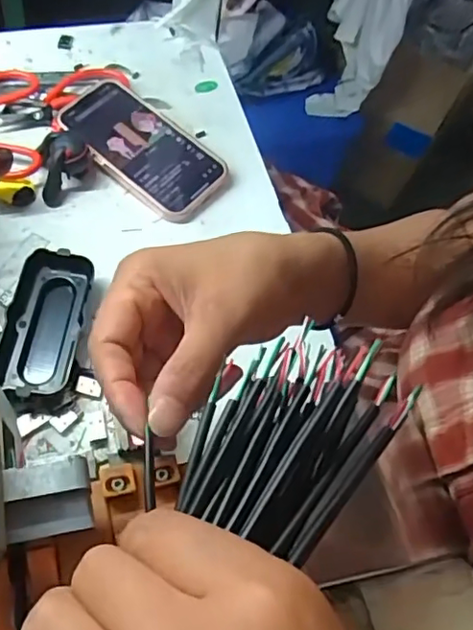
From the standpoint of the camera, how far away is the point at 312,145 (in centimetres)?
107.9

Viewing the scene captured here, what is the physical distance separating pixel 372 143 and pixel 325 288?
99.3 centimetres

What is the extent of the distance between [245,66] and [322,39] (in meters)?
0.199

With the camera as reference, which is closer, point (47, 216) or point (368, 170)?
point (47, 216)

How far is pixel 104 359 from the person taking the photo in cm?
21.9

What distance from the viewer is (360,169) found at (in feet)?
4.031

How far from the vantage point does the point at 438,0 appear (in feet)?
3.612

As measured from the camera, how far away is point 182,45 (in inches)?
22.17

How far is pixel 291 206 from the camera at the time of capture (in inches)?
22.41

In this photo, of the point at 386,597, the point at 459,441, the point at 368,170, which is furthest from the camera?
the point at 368,170

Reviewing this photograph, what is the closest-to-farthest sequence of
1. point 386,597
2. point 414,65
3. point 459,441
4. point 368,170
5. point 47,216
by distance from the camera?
1. point 386,597
2. point 459,441
3. point 47,216
4. point 414,65
5. point 368,170

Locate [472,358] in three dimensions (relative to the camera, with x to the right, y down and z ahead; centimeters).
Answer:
(10.4, 1.8, 27.3)

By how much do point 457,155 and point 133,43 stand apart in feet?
2.905

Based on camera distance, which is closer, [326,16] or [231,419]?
[231,419]

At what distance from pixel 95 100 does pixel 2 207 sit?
13.4 centimetres

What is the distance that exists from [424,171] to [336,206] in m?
0.695

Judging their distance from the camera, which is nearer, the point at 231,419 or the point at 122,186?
the point at 231,419

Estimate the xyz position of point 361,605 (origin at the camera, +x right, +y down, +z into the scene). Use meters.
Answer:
(0.045, 0.110, 0.230)

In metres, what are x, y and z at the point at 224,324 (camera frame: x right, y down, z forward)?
(-0.007, 0.003, 0.228)

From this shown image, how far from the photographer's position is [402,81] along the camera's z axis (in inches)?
44.19

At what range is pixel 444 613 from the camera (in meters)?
0.233

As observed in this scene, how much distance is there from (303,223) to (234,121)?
121 mm

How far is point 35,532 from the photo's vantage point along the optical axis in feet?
0.606
